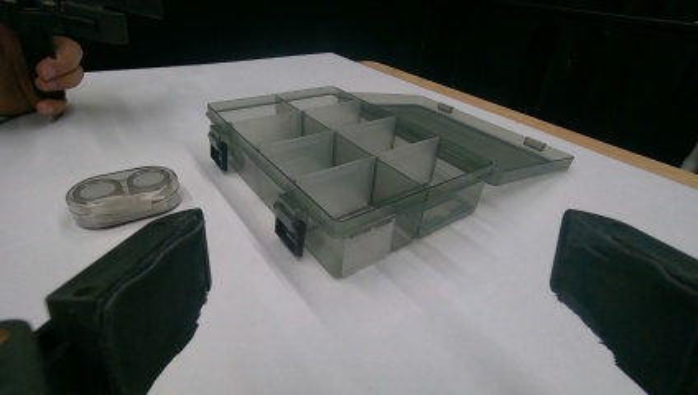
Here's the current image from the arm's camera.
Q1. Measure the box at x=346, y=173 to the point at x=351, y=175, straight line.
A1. 0.2 inches

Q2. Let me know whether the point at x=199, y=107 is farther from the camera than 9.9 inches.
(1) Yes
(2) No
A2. 1

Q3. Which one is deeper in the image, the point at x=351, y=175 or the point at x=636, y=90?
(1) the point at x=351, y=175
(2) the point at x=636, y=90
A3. 2

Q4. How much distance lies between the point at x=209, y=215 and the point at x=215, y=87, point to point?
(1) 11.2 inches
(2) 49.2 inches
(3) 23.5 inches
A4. 1

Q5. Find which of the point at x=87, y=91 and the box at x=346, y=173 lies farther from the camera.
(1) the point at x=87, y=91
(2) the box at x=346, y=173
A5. 1

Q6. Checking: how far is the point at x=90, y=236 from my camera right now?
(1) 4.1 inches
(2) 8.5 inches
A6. 2

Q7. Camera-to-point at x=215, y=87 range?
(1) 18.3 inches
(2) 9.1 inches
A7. 1

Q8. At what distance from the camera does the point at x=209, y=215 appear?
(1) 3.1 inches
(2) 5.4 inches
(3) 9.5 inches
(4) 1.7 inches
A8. 3

